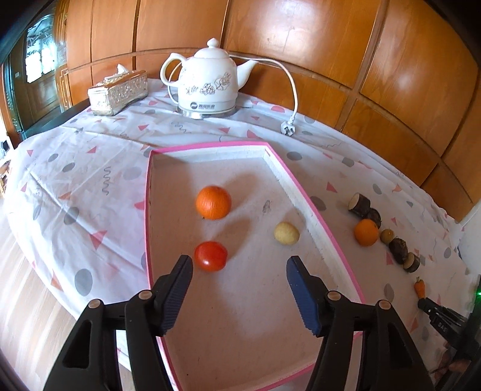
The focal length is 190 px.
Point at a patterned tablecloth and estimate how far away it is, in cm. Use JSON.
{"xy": [90, 168], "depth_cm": 23.4}
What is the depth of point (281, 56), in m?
0.341
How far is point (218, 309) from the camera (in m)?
0.147
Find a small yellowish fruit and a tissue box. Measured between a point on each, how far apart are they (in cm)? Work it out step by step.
Small yellowish fruit: at (286, 234), depth ≈ 18.9 cm
Tissue box: at (117, 92), depth ≈ 34.1 cm
Difference in the image plane ≈ 50.7 cm
Depth difference = 34.1 - 18.9 = 15.2 cm
Distance = sqrt(difference in the image plane^2 + depth difference^2) = sqrt(50.7^2 + 15.2^2) = 52.9 cm
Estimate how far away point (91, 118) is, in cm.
35.7
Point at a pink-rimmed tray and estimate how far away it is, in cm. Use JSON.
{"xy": [312, 222], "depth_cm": 21.1}
